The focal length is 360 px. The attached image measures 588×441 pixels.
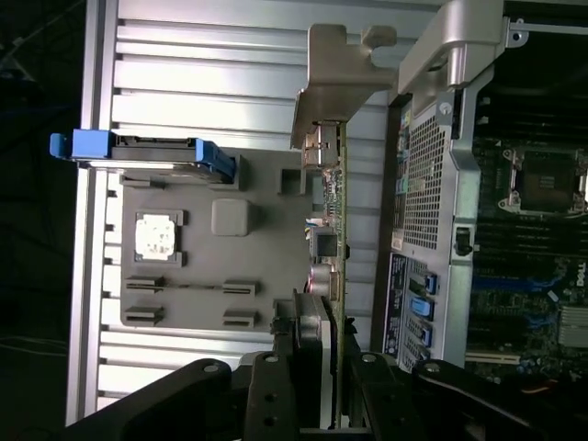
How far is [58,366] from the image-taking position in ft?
4.236

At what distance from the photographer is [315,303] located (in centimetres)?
13.9

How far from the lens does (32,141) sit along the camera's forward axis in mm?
1239

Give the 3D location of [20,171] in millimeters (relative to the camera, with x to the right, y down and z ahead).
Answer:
(-948, -187, 1244)

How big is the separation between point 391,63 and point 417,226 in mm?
204

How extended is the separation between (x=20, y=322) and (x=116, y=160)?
1384 mm

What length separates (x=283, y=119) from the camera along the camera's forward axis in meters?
0.416

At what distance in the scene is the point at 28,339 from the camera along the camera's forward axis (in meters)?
1.289

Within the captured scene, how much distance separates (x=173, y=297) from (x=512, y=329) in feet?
1.267

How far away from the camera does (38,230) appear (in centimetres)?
124.8

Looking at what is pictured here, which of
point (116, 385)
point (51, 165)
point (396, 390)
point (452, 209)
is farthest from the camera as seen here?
point (51, 165)

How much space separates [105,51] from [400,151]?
35.8 centimetres

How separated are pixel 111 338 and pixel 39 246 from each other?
3.490ft

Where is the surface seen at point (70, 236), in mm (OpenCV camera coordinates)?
(-773, 40, 1243)

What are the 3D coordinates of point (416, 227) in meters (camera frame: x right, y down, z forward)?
(0.111, 0.002, 0.325)

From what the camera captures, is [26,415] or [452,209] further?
[26,415]

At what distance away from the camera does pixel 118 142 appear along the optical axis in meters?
0.266

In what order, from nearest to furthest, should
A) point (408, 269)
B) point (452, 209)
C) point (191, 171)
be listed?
1. point (452, 209)
2. point (191, 171)
3. point (408, 269)

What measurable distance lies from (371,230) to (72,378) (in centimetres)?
39.8

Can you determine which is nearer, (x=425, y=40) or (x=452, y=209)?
(x=452, y=209)

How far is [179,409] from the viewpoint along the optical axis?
0.289ft

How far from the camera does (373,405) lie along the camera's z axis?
82 mm

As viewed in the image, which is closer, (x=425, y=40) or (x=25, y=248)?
(x=425, y=40)
